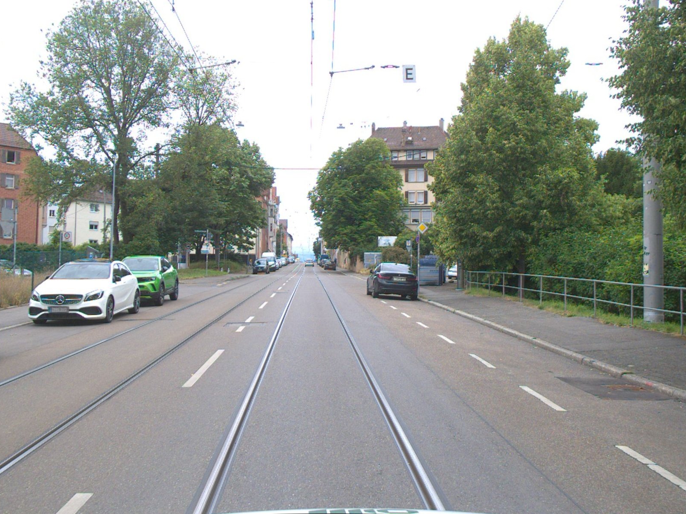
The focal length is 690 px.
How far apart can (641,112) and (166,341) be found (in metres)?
9.72

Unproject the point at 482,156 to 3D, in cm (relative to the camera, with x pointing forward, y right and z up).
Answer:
(2538, 509, 348)

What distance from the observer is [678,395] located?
8710 mm

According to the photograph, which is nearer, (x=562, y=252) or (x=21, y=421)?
(x=21, y=421)

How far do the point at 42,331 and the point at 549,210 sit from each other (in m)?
16.8

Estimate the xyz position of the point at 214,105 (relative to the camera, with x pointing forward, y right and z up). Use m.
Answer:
(51.26, -9.55, 10.78)

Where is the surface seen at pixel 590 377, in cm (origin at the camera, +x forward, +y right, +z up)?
(997, 353, -163)

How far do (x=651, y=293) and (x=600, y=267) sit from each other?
21.2 feet

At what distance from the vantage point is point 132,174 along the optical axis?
55.7 meters

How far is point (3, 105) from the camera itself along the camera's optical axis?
51570 mm

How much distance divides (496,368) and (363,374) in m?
2.33

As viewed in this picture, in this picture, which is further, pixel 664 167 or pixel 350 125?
pixel 350 125

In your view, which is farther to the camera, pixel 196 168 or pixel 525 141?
pixel 196 168

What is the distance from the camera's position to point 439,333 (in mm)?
15049

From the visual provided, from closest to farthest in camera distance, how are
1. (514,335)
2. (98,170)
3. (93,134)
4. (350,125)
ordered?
(514,335)
(350,125)
(98,170)
(93,134)

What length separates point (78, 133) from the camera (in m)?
48.6

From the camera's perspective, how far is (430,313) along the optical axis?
21000mm

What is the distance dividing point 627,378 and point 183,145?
42.2m

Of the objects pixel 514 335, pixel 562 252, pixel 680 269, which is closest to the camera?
pixel 514 335

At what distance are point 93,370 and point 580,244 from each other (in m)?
17.7

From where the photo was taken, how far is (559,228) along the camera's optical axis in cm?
2427

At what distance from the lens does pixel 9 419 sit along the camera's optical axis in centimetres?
650

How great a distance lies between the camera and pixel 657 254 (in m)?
15.7
